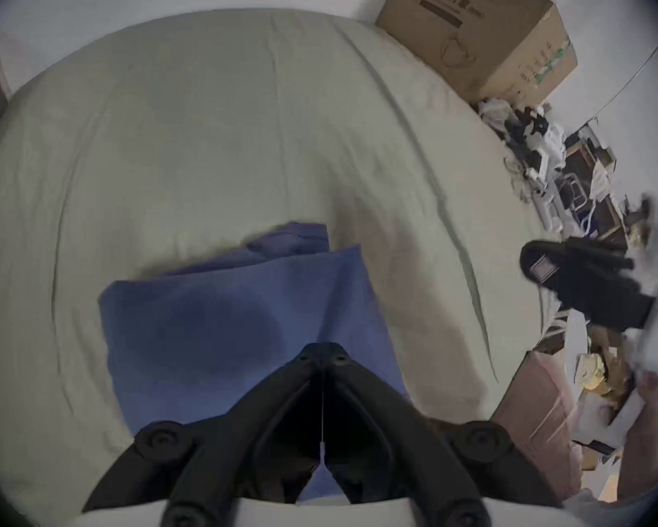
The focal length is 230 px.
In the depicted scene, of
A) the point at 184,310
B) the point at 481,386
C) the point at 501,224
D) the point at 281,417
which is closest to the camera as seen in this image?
the point at 281,417

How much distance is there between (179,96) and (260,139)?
0.501 feet

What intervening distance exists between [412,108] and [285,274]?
398mm

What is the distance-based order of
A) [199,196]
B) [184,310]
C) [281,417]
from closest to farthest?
1. [281,417]
2. [184,310]
3. [199,196]

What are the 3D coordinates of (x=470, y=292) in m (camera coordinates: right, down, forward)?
(0.171, 0.037, 0.248)

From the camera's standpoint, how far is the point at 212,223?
18.2cm

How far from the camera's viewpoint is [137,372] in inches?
4.80

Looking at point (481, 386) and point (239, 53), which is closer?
point (481, 386)

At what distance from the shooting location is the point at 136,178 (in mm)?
168

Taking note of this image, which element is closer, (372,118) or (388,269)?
(388,269)

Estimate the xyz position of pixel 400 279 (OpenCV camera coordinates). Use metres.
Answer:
(0.070, 0.016, 0.222)

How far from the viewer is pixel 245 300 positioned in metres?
0.166

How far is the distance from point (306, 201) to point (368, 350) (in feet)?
0.480

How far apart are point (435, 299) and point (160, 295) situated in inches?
9.94

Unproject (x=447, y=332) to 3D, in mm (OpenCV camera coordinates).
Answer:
(125, 74, 221)

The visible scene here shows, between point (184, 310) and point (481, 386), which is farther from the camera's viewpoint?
point (481, 386)

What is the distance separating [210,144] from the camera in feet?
0.673

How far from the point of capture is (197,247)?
172 mm

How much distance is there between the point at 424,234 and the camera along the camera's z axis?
9.93 inches

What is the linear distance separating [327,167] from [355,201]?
0.163 ft

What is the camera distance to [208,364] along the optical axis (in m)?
0.144

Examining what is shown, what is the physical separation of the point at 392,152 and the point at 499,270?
230mm

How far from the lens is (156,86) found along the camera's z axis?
0.679ft
